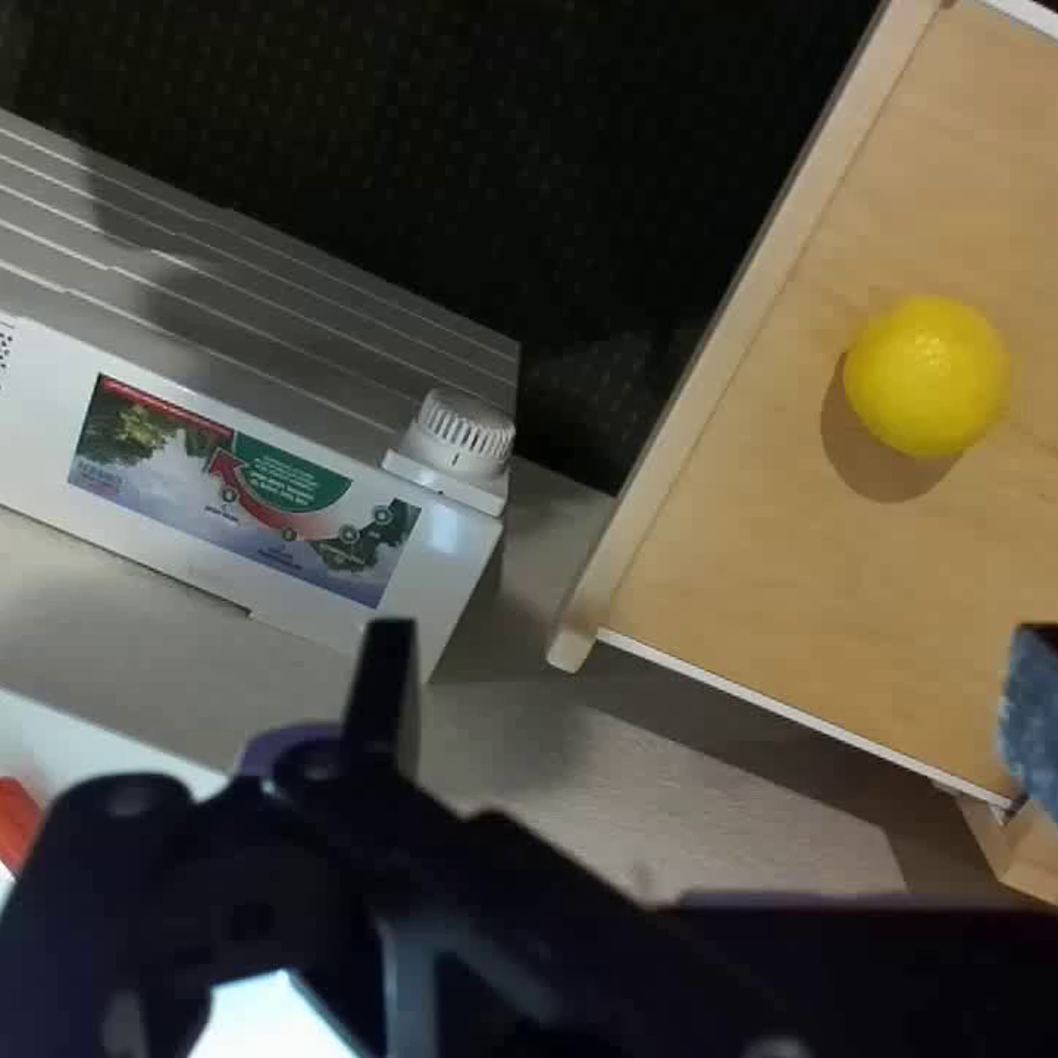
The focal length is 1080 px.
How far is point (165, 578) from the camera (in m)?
0.691
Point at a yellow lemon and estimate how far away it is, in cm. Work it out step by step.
Position in the image: (923, 365)
Edges: (872, 319), (985, 432)
Apparent size = √((985 − 872)² + (432 − 319)²) = 160 px
Actual size ≈ 7.1 cm
Depth = focal length × actual size ÷ apparent size = 1080 × 7.1 ÷ 160 = 47.9 cm
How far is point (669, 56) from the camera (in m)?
1.100
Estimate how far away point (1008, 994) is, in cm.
8.7
